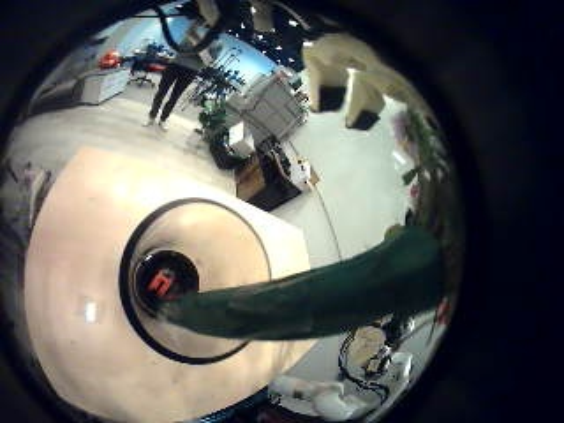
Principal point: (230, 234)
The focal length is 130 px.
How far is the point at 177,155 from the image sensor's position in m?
1.36

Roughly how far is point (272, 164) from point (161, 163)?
4.037ft

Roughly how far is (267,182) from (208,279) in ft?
4.52

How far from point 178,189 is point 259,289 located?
0.39m

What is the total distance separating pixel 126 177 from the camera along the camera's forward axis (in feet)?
0.92

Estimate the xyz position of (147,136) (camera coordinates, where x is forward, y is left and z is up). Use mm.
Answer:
(1166, 985, 1167)

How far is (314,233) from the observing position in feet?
3.95

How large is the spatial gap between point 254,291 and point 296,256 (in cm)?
71.7

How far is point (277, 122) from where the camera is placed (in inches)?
59.24

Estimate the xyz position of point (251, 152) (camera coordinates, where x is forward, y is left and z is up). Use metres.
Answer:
(1.591, -0.285, 1.107)

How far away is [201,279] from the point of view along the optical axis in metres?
0.24

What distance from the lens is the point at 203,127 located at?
1.46m

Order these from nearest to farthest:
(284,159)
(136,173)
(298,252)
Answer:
(136,173)
(298,252)
(284,159)

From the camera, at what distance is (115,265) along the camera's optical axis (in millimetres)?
214

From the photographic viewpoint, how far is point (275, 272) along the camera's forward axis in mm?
524

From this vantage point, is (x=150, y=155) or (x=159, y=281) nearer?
(x=159, y=281)

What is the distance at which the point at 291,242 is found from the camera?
705 millimetres

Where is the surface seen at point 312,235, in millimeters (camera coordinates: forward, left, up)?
(1219, -850, -10)

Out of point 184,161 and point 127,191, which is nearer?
point 127,191

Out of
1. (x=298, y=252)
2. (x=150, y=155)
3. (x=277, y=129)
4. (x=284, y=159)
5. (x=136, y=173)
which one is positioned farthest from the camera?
(x=277, y=129)

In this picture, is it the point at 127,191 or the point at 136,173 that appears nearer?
the point at 127,191

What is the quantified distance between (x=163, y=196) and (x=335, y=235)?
1.36 meters

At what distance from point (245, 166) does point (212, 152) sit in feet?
1.79
